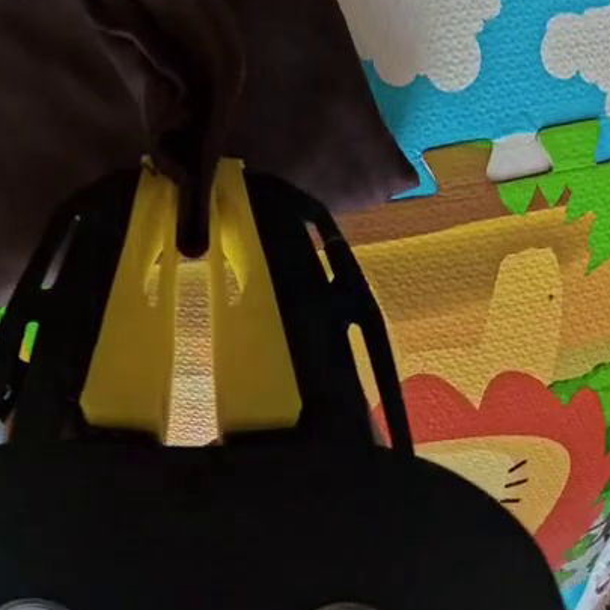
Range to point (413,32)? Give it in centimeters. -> 25.5 centimeters
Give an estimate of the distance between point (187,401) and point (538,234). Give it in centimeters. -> 32.9 centimeters
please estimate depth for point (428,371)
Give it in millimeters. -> 360 millimeters
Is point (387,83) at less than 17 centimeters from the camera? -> no
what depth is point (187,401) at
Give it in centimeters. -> 39.6 centimeters
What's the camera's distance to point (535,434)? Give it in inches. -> 15.1 inches
